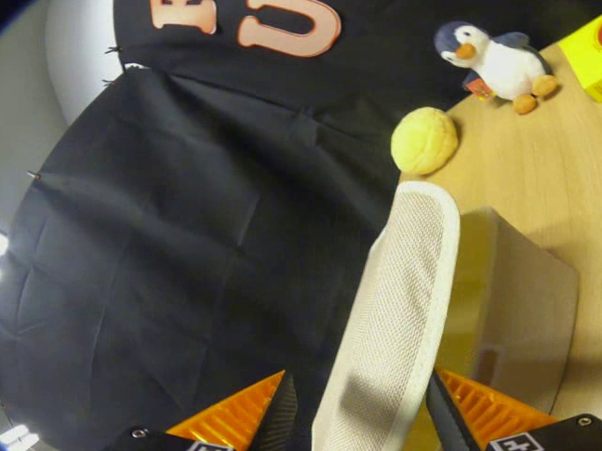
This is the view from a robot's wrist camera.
Determine whether the storage box seen at column 527, row 311 or the point at column 253, row 281 is closer to the camera. Format: JSON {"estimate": "storage box seen at column 527, row 311"}
Could you tell me how far apart the storage box seen at column 527, row 311 and the point at column 357, row 38 really are? Give it in cm. Round it. Format: JSON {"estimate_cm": 84}
Given the point at column 579, row 247 and the point at column 327, row 359, return the one closer to the camera. Format: JSON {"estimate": "point at column 579, row 247"}
Could you tell me how far apart the point at column 98, row 245 and the point at column 253, row 281 really are? Give it in cm. Round it. Format: JSON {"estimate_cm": 59}
Less than 40 centimeters from the camera: is that where the point at column 357, row 38 is? Format: JSON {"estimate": false}
What is the depth value of the point at column 246, row 255? Give it in cm. Round it. Format: JSON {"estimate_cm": 101}
Is the point at column 365, row 232 at less than 50 centimeters from the camera? Format: JSON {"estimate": false}
If I'm looking through this camera, how far away is the point at column 98, row 245? Give it in cm. Round it. Format: JSON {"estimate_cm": 91}
